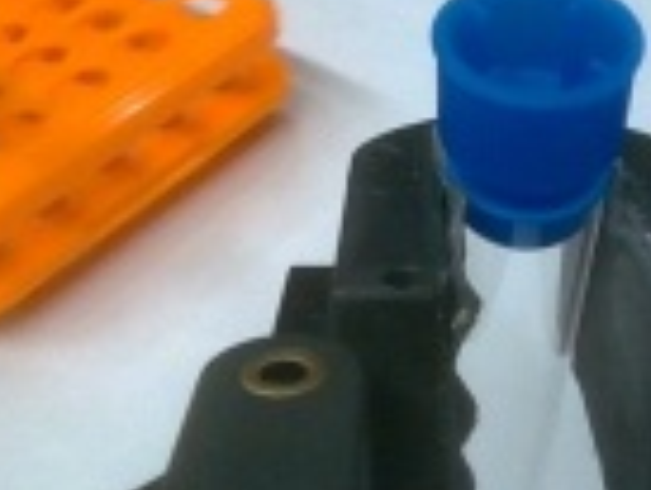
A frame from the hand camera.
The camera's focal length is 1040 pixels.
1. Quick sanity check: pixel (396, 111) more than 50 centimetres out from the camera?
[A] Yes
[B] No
B
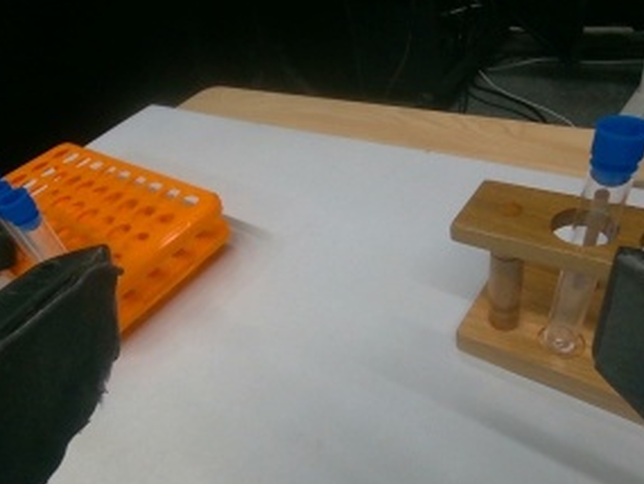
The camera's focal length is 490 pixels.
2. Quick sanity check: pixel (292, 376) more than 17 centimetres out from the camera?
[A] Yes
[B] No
A
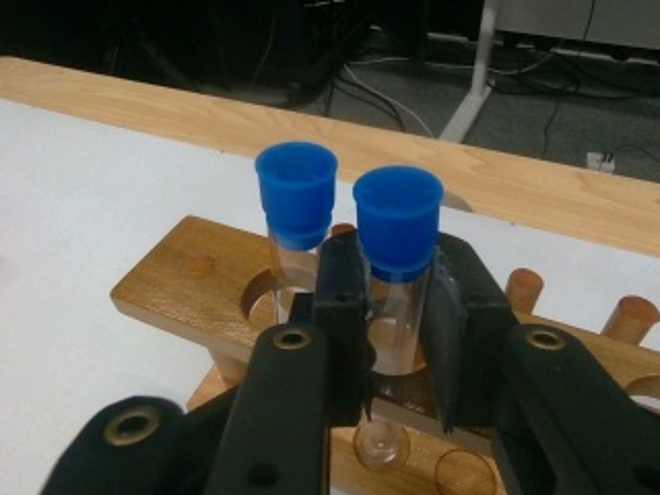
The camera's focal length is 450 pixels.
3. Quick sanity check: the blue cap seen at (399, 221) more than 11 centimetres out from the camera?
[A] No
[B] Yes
A
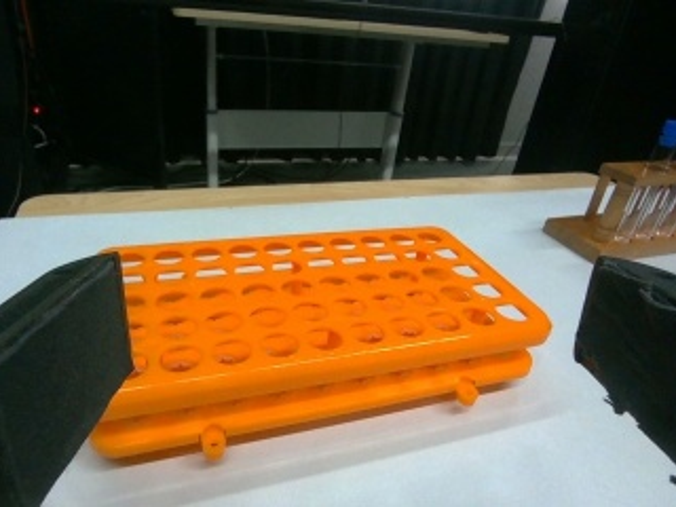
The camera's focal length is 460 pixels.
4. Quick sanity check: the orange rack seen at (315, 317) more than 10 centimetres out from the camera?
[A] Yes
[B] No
A
